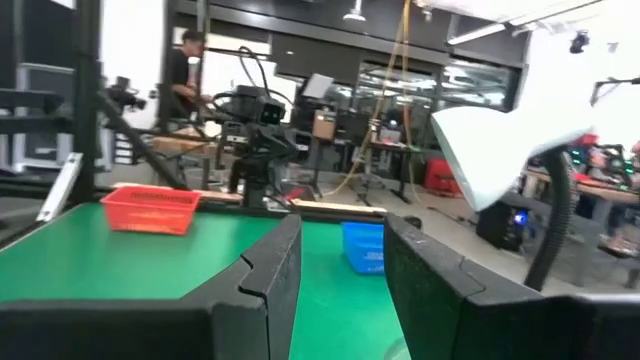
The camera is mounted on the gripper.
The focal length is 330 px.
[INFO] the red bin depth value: 569 mm
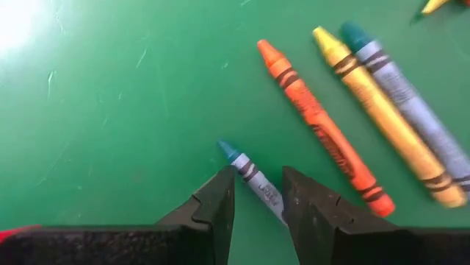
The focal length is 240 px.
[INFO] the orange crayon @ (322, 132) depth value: 102 mm
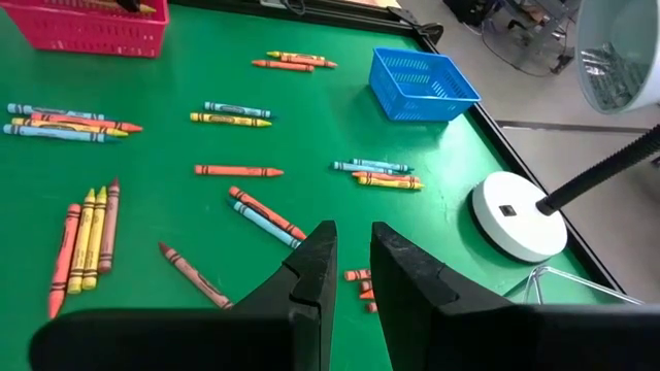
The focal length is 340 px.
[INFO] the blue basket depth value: 584 mm
